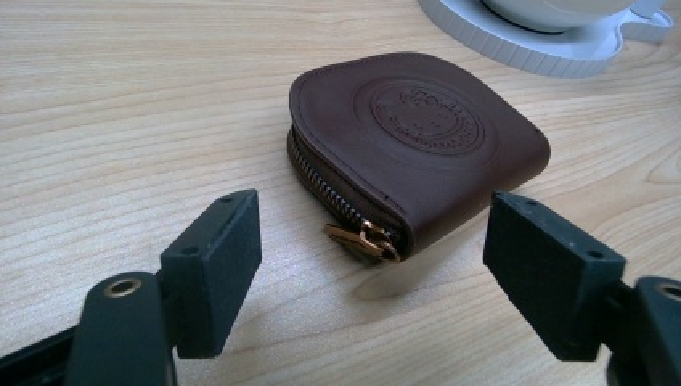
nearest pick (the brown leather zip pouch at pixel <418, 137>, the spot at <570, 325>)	the spot at <570, 325>
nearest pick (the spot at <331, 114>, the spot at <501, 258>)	the spot at <501, 258>
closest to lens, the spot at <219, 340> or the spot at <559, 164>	the spot at <219, 340>
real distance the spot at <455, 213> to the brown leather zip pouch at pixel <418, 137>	0.033 m
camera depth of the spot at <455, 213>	0.120 m
